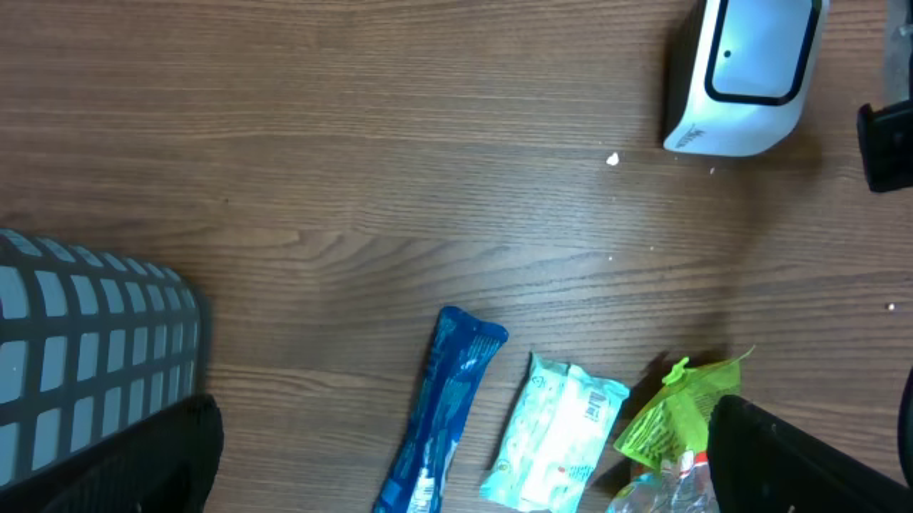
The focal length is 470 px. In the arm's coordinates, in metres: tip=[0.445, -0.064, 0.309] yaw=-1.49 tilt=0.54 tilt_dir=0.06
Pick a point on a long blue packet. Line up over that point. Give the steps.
Long blue packet: at (471, 339)
Where the gripper would land: (452, 328)
Error right in the image ≈ 0.015 m
Error up in the image ≈ -0.008 m
Image right, in the arm's axes = (cos(yaw), sin(yaw)) = (cos(-1.49), sin(-1.49)) = (0.081, -0.997)
Image up, in the arm's axes = (-sin(yaw), cos(yaw)) = (0.997, 0.081)
Move = error right · image right + error up · image up = 0.015 · (0.081, -0.997) + (-0.008) · (0.997, 0.081) = (-0.007, -0.016) m
New position = tip + move = (0.445, -0.064) + (-0.007, -0.016) = (0.438, -0.080) m
Length of the move = √((-0.007)² + (-0.016)²) = 0.017 m
Lined up to begin with (within 0.02 m)? 0.017 < 0.02, so yes
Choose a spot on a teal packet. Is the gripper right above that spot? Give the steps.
Teal packet: at (568, 405)
Where the gripper would land: (452, 328)
Error right in the image ≈ 0.093 m
Error up in the image ≈ -0.061 m
Image right, in the arm's axes = (cos(yaw), sin(yaw)) = (cos(-1.49), sin(-1.49)) = (0.081, -0.997)
Image up, in the arm's axes = (-sin(yaw), cos(yaw)) = (0.997, 0.081)
Move = error right · image right + error up · image up = 0.093 · (0.081, -0.997) + (-0.061) · (0.997, 0.081) = (-0.053, -0.098) m
New position = tip + move = (0.445, -0.064) + (-0.053, -0.098) = (0.392, -0.162) m
Length of the move = √((-0.053)² + (-0.098)²) = 0.111 m
Lined up (within 0.02 m)? 0.111 ≥ 0.02, so no
